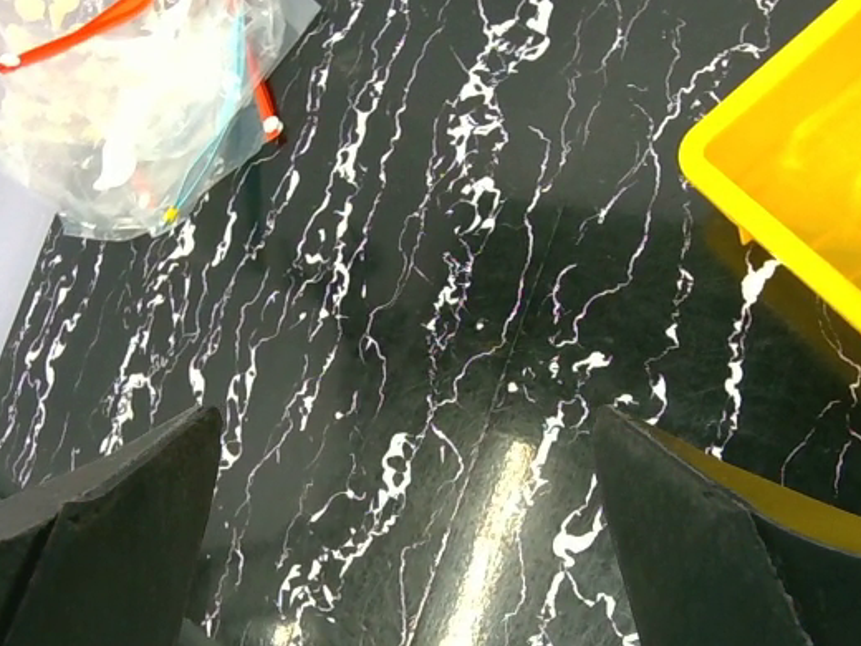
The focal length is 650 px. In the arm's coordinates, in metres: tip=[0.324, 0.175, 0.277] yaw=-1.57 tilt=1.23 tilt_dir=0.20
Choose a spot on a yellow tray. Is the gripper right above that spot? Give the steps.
Yellow tray: at (815, 154)
Going straight down, the gripper lands at: (636, 490)
Error right in the image ~ 0.119 m
Error up in the image ~ 0.176 m
Image right, in the arm's axes = (cos(yaw), sin(yaw)) = (cos(-1.57), sin(-1.57)) = (0.001, -1.000)
Image up, in the arm's axes = (-sin(yaw), cos(yaw)) = (1.000, 0.001)
Move = error right * image right + error up * image up = 0.119 * (0.001, -1.000) + 0.176 * (1.000, 0.001) = (0.176, -0.119) m
New position = tip + move = (0.324, 0.175) + (0.176, -0.119) = (0.500, 0.056) m
Distance to move = sqrt(0.176**2 + (-0.119)**2) = 0.212 m
Lined up (within 0.02 m)? 0.212 >= 0.02, so no
